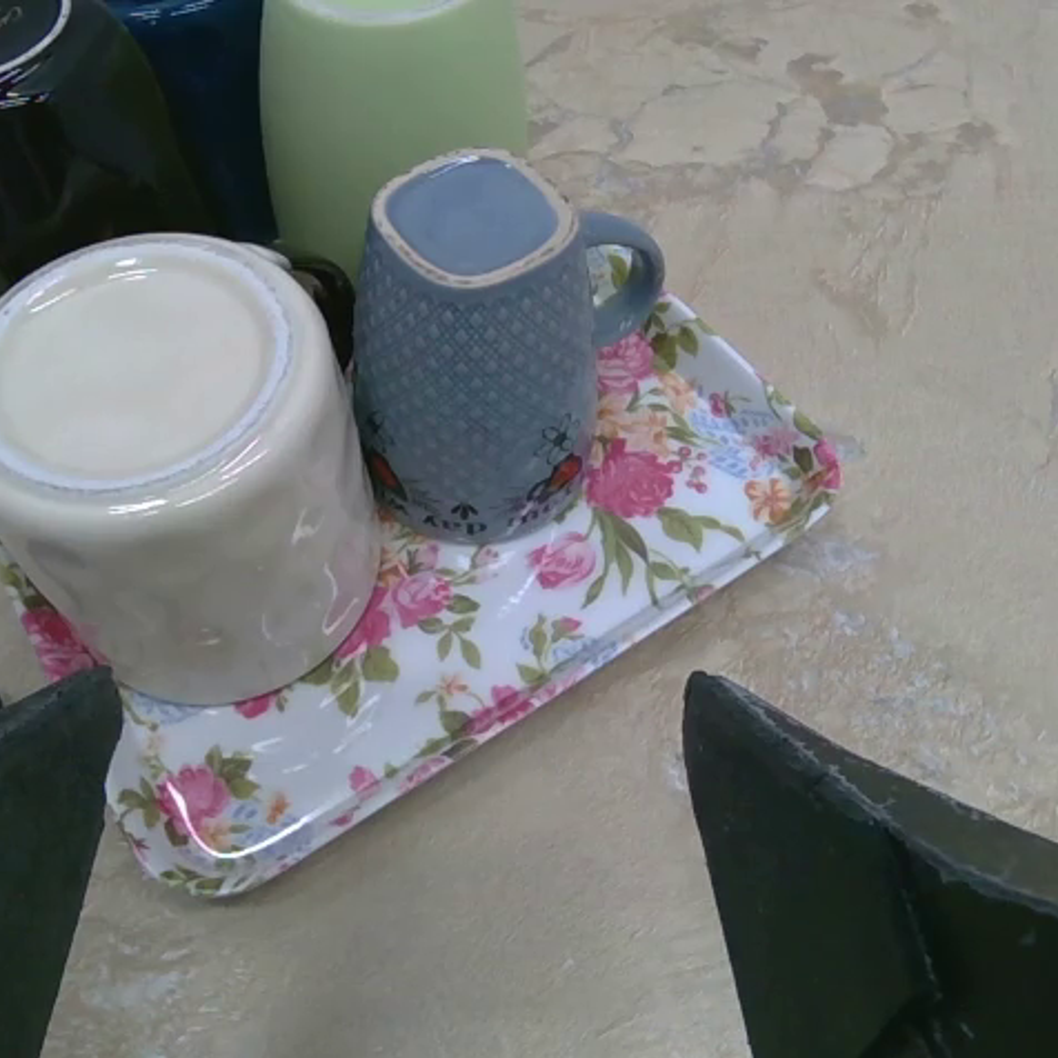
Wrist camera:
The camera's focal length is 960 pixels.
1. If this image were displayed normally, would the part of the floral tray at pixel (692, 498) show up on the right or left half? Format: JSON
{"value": "right"}
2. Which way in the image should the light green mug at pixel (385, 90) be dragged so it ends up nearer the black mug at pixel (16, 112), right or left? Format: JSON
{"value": "left"}
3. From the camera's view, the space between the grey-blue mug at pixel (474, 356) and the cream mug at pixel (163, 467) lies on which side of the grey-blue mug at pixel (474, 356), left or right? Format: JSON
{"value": "left"}
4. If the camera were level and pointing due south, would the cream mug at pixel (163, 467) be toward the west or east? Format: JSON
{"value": "east"}
